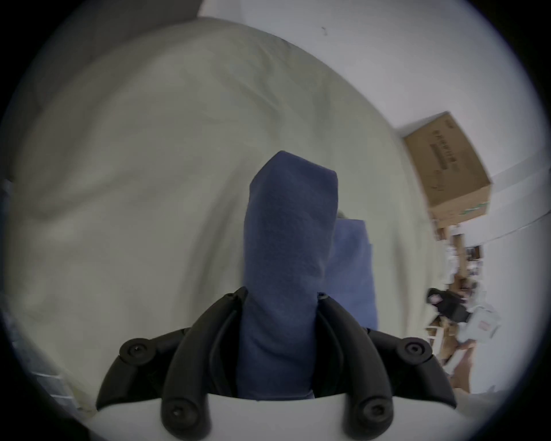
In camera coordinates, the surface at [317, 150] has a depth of 225 millimeters.
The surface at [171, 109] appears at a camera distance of 130 millimeters.
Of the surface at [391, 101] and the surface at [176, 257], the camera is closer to the surface at [176, 257].
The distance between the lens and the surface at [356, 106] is 449 millimeters.
